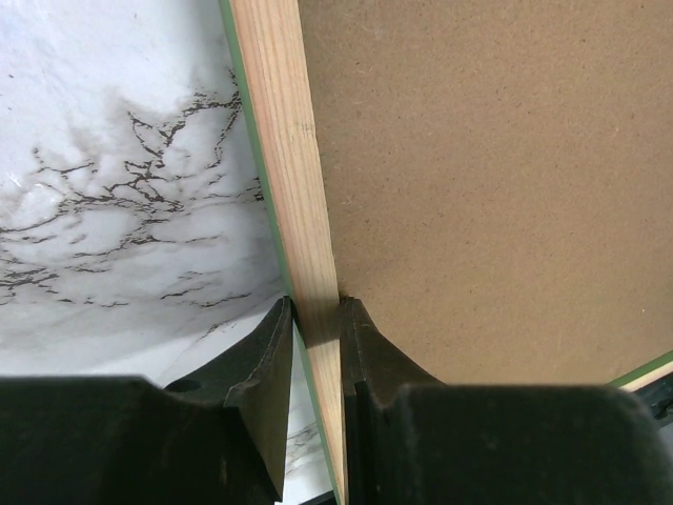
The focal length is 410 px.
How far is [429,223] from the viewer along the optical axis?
15.6 centimetres

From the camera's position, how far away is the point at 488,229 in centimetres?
16.9

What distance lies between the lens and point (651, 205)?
0.21 metres

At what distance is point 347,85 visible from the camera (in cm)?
12.2

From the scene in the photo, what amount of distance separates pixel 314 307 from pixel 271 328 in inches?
1.37

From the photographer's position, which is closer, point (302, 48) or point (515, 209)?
point (302, 48)

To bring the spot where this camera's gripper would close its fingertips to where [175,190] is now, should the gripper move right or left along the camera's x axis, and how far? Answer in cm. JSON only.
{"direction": "left", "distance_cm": 4.2}

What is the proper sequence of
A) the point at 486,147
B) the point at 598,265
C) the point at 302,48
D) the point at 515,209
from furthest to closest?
1. the point at 598,265
2. the point at 515,209
3. the point at 486,147
4. the point at 302,48

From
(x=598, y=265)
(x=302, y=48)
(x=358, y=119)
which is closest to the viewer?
(x=302, y=48)

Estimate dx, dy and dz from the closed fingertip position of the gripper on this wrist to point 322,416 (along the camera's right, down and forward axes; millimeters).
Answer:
(-1, 48, 24)

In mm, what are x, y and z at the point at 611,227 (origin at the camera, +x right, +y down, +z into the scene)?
(134, -15, 201)

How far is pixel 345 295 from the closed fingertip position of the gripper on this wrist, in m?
0.01

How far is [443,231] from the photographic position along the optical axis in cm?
16.0

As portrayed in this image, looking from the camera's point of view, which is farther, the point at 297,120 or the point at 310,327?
the point at 310,327

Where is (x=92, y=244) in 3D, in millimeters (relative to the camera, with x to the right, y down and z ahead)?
(-72, -4, 119)

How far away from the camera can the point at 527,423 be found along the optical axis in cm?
3.2

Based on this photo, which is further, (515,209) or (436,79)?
(515,209)

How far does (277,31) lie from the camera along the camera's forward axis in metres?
0.10

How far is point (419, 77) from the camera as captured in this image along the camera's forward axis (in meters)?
0.13

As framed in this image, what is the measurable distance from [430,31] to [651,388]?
37.1 cm

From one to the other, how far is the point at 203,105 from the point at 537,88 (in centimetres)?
11.4

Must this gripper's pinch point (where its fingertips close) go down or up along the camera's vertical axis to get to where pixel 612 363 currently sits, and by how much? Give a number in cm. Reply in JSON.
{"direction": "down", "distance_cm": 5.2}

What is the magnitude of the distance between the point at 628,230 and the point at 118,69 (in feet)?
0.76

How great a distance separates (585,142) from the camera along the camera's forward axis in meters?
0.17

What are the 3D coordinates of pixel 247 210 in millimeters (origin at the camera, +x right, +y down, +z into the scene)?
(-29, -15, 133)

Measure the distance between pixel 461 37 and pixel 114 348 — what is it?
0.497ft

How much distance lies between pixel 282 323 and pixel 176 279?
0.04m
